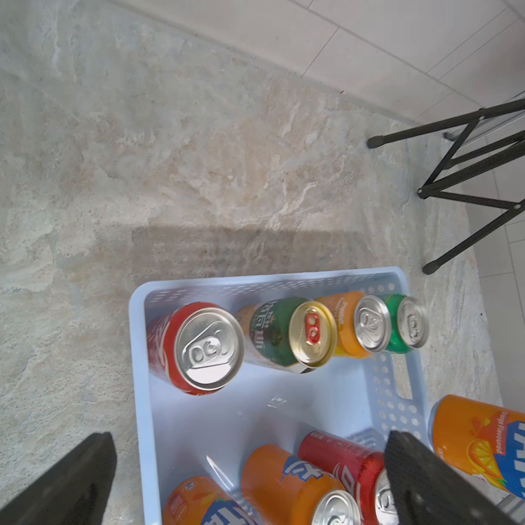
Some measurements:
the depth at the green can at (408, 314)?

12.6 inches

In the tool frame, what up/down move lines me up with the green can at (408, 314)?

3.6 inches down

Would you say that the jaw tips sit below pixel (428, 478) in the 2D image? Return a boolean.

false

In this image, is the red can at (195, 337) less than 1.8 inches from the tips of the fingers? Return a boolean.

false

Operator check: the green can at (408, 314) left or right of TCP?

right

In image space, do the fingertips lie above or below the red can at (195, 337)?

below

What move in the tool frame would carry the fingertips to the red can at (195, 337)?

1.5 inches left; 1.6 inches down; 4.0 inches forward

